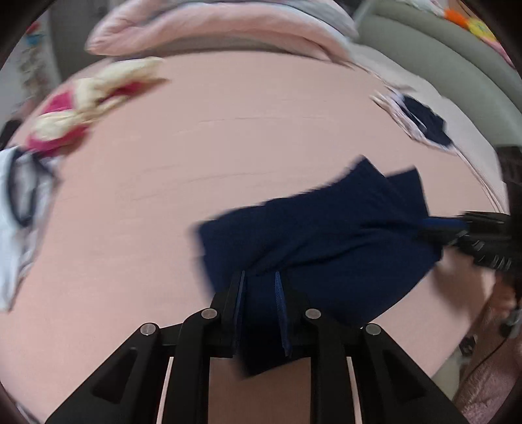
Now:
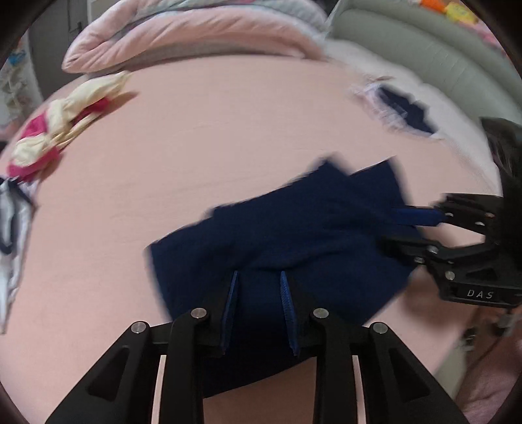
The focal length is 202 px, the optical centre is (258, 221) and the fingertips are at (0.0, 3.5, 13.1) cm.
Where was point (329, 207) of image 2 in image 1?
[362, 208]
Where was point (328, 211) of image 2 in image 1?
[361, 211]
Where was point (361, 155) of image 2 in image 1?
[383, 161]
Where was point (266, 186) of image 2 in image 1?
[301, 183]
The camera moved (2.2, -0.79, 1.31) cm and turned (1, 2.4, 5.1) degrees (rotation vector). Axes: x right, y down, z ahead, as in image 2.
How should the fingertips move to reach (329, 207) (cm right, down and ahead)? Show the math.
Same point in image 1: (362, 208)
Lens distortion: too large to triangulate
Depth ≈ 15.4 cm
Right of the camera ≈ 5.7 cm
Down from the camera ≈ -1.1 cm
From the fingertips = (right, down, depth) - fingertips = (5.7, -1.1, 15.4) - (0.0, 3.5, 13.1) = (5.7, -4.6, 2.3) cm
If I closed now, would that point be between the fingertips? no
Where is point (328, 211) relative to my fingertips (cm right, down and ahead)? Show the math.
Same point in image 1: (361, 211)
Lens distortion: too large to triangulate
Depth ≈ 15.2 cm
Right of the camera ≈ 5.5 cm
Down from the camera ≈ -0.8 cm
From the fingertips = (right, down, depth) - fingertips = (5.5, -0.8, 15.2) - (0.0, 3.5, 13.1) = (5.5, -4.3, 2.1) cm
If I closed now, would that point be between the fingertips? no
